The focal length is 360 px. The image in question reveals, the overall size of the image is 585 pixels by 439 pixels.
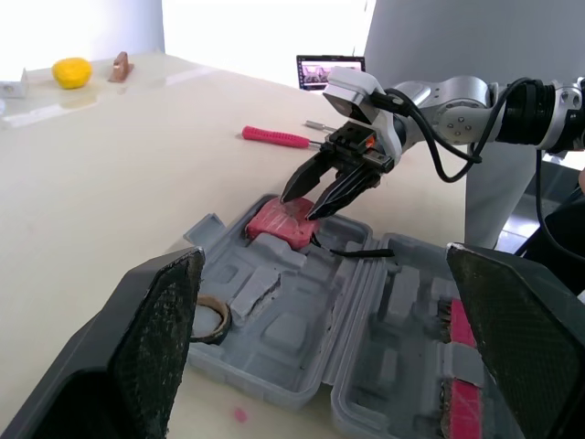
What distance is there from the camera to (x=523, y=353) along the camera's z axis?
0.070 metres

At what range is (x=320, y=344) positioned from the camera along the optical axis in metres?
0.238

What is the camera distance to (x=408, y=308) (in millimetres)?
272

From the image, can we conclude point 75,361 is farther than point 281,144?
No

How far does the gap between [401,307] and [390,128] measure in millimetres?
154

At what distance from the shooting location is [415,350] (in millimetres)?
250

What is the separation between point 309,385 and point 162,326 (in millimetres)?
158

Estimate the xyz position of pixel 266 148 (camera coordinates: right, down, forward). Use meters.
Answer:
(-0.042, -0.102, 0.502)

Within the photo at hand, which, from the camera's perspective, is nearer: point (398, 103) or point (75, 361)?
point (75, 361)

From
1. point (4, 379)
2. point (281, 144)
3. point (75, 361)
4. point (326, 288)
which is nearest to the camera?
point (75, 361)

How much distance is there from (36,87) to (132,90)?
146mm

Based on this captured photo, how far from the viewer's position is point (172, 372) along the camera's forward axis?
7.6 cm

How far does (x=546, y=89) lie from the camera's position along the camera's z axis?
1.052ft

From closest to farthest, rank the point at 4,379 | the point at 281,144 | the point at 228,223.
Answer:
the point at 4,379 → the point at 228,223 → the point at 281,144

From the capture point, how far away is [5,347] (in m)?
0.212

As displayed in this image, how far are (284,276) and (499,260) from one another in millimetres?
215

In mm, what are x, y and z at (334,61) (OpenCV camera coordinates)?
(112, -476, 1066)

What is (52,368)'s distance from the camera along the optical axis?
56 mm

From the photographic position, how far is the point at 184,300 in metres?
0.085

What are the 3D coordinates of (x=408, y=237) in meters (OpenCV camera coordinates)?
(0.105, 0.015, 0.340)

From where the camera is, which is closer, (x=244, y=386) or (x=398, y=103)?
(x=244, y=386)

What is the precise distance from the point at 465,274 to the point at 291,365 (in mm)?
156
